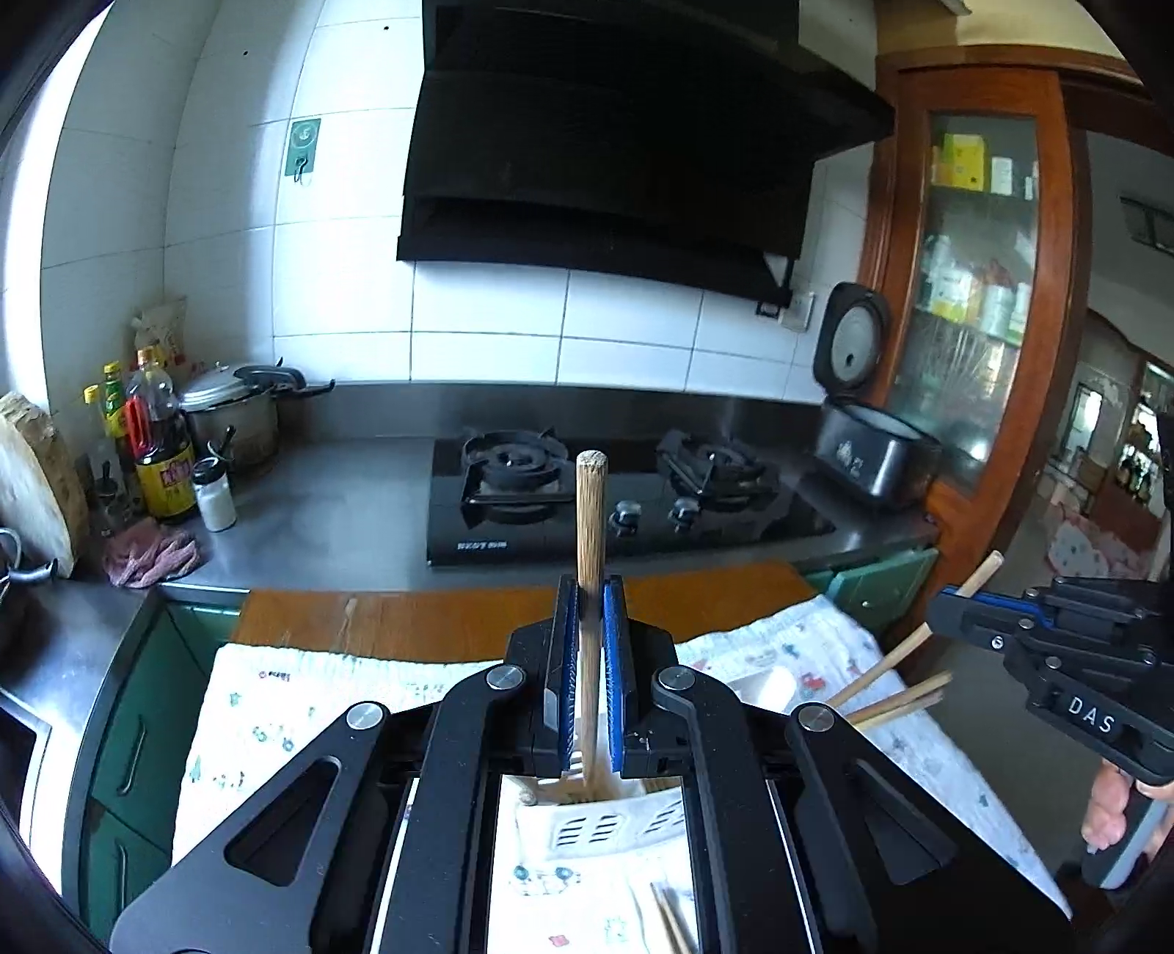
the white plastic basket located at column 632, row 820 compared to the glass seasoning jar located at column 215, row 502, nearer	The white plastic basket.
